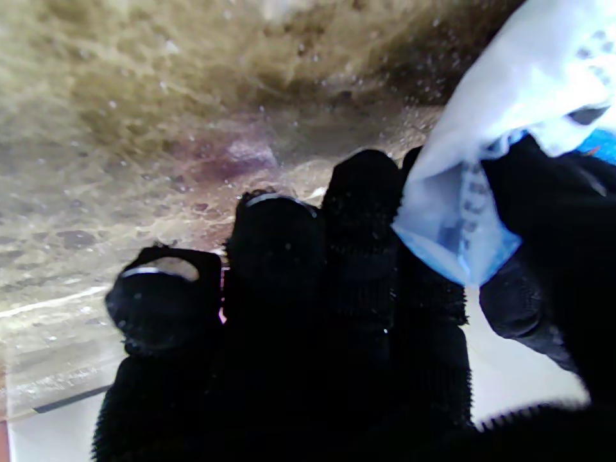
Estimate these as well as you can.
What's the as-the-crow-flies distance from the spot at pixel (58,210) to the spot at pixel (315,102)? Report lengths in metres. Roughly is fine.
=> 0.07
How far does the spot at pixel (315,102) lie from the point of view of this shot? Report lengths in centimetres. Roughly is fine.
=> 8
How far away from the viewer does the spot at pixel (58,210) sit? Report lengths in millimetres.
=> 91
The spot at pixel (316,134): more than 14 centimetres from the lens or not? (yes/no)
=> no
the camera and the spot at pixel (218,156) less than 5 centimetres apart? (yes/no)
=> no
